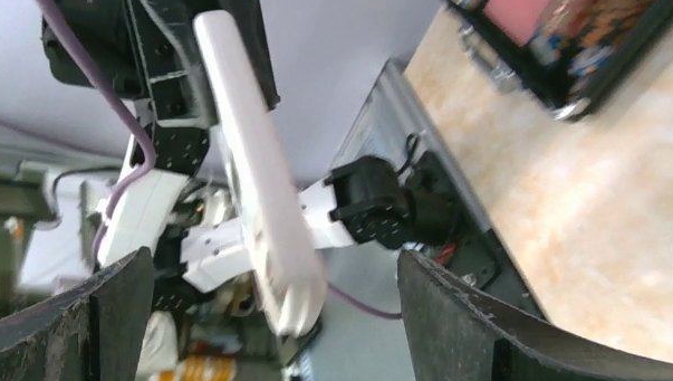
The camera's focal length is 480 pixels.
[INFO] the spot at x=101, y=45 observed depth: 301 mm
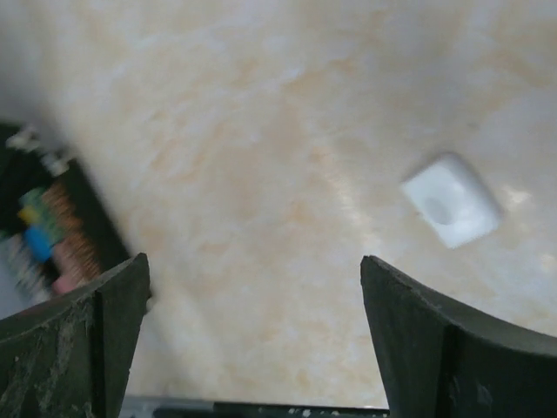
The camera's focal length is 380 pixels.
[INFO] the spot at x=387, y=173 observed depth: 239 mm
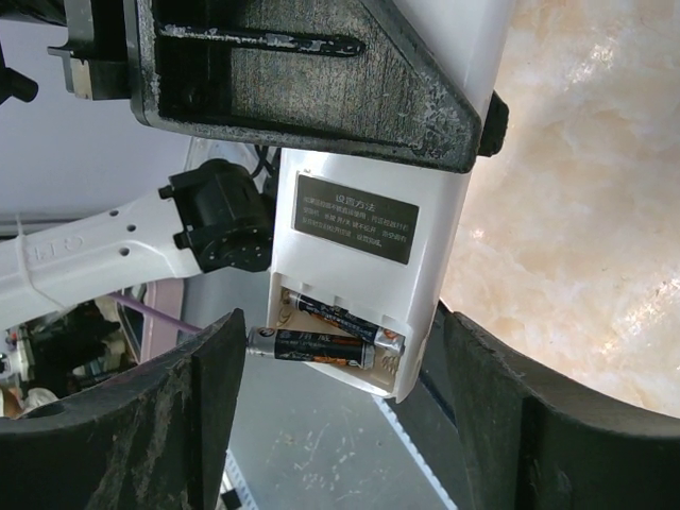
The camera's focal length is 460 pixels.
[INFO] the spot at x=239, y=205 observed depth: 376 mm
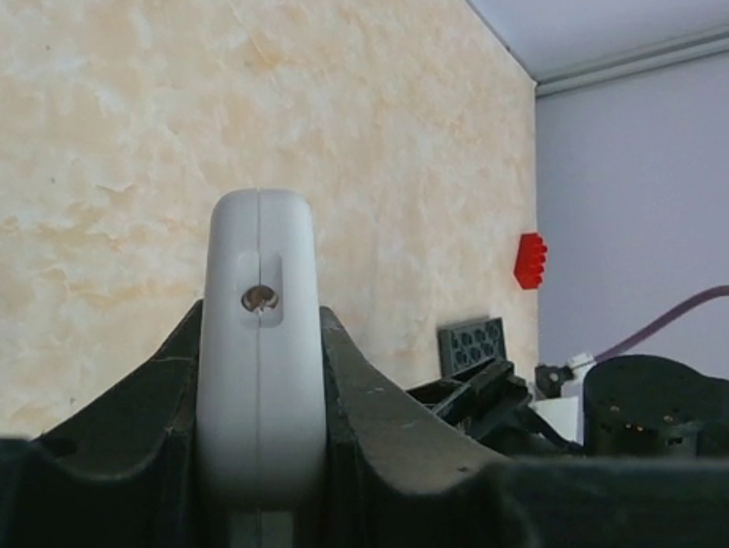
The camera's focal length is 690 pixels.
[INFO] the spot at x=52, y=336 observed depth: 334 mm
